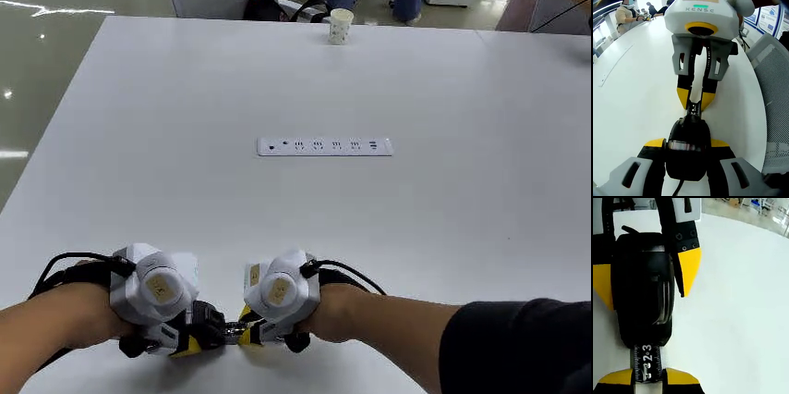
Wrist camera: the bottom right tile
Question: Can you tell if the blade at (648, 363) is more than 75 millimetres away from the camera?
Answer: yes

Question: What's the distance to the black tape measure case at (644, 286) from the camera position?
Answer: about 94 millimetres

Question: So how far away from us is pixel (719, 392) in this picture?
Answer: about 117 millimetres

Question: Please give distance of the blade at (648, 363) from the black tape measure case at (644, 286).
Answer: about 62 millimetres

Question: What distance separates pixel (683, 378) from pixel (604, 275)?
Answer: about 97 millimetres

